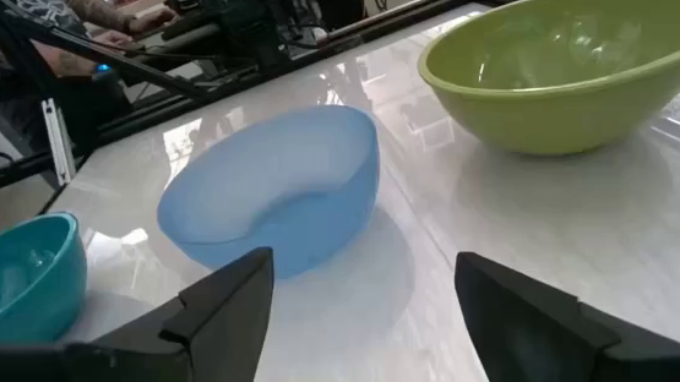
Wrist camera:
<question>Give me the range from the camera to the light blue bowl at (272, 196).</question>
<answer>It's about 34.9 cm away.</answer>
<question>Give me the range from the camera to the spot at pixel (558, 306).</question>
<answer>It's about 7.2 cm away.</answer>
<question>Give me the range from the camera to the spot at pixel (658, 94).</question>
<answer>It's about 22.1 cm away.</answer>
